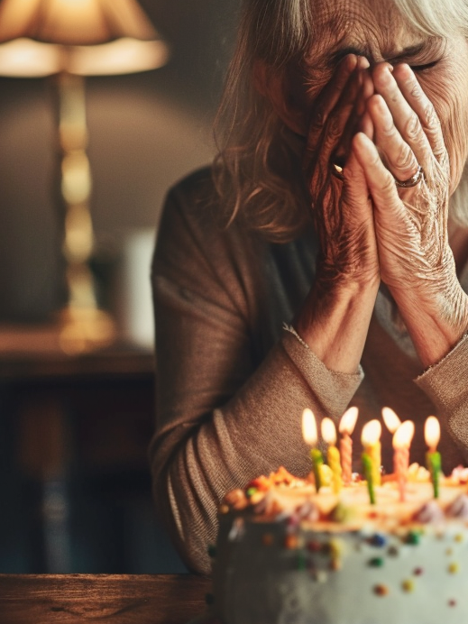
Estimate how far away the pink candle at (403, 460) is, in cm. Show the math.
Edges: (411, 421), (400, 500)
Physical size ≈ 6.6 cm
Size in pixels = √((411 - 400)² + (500 - 421)²) = 80 px
Focal length ≈ 1180 px
Depth = focal length · physical size / size in pixels = 1180 · 6.6 / 80 = 97.3 cm
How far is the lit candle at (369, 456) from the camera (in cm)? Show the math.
Edges: (373, 419), (372, 503)
Physical size ≈ 6.6 cm
Size in pixels = √((373 - 372)² + (503 - 419)²) = 84 px
Depth = focal length · physical size / size in pixels = 1180 · 6.6 / 84 = 92.7 cm
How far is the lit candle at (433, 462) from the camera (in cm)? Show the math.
Edges: (431, 415), (433, 497)
Physical size ≈ 6.3 cm
Size in pixels = √((433 - 431)² + (497 - 415)²) = 82 px
Depth = focal length · physical size / size in pixels = 1180 · 6.3 / 82 = 90.7 cm
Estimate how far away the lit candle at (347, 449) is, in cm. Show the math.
Edges: (350, 407), (343, 480)
Physical size ≈ 6.3 cm
Size in pixels = √((350 - 343)² + (480 - 407)²) = 73 px
Depth = focal length · physical size / size in pixels = 1180 · 6.3 / 73 = 101.8 cm
